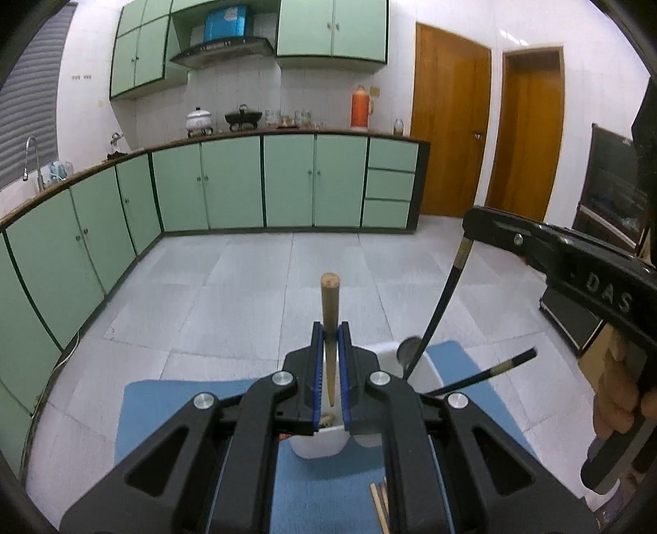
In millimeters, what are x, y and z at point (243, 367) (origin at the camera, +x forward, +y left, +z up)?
(906, 343, -391)

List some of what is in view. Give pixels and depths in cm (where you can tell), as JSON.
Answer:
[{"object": "wooden chopstick", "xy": [329, 312]}, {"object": "blue mat", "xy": [164, 405], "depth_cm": 26.7}, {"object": "white holder", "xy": [318, 446], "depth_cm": 19.9}]

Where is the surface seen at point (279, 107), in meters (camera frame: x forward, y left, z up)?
(1.843, 0.439, 1.406)

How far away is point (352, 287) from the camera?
1394mm

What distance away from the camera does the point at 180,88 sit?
1591mm

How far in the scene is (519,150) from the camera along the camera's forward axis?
1781 mm

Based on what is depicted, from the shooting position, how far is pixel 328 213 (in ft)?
6.164

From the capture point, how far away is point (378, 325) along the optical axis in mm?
1151

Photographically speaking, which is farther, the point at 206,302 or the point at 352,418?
the point at 206,302

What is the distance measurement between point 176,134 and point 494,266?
3038mm

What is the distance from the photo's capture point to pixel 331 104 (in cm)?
186.3

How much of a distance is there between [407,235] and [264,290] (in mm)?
1262

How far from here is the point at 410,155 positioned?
64.63 inches

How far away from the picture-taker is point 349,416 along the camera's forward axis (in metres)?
0.069

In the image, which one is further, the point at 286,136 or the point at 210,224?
the point at 210,224

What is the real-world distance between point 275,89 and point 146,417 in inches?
91.79

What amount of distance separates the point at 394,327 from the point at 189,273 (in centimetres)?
125.1

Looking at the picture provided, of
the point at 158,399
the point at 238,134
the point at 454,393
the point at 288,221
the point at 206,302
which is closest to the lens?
the point at 454,393
